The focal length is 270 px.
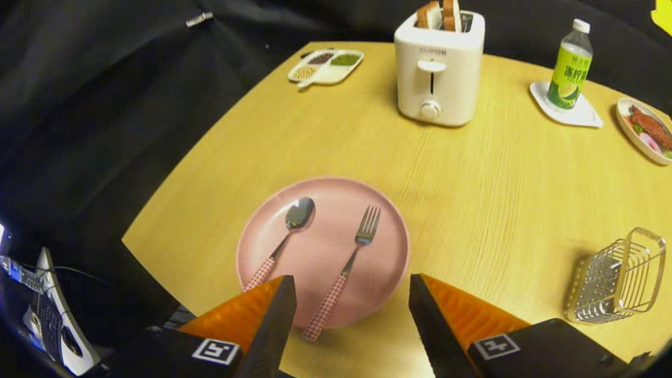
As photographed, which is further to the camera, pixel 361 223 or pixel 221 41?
pixel 221 41

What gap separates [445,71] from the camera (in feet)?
1.03

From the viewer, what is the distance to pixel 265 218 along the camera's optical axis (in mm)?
350

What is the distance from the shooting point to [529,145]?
0.34 metres

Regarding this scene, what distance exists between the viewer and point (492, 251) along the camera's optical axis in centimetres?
26.7

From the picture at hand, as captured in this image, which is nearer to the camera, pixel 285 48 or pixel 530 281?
pixel 530 281

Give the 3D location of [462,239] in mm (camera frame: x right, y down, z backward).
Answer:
(148, 70, -288)

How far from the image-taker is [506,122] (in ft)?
1.25

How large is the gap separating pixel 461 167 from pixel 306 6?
75.3 cm

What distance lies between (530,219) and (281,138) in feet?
1.39

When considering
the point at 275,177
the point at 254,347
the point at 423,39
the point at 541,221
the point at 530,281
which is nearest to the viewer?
the point at 254,347

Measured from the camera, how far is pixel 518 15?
1.366 feet

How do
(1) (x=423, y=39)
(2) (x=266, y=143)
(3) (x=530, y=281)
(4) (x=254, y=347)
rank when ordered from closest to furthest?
(4) (x=254, y=347)
(3) (x=530, y=281)
(1) (x=423, y=39)
(2) (x=266, y=143)

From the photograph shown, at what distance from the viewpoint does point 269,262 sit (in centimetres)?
30.8

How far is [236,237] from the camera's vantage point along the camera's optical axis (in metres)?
0.36

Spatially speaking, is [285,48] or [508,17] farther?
[285,48]

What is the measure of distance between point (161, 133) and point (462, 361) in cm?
104.5

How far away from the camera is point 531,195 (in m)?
0.29

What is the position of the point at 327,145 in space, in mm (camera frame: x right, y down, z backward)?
(-14, -81, -435)

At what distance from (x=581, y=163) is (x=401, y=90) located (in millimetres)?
326

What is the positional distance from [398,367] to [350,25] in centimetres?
91.6

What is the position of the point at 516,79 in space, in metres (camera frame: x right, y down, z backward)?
(0.395, -0.275, -0.450)

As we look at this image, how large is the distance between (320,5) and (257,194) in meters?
0.70
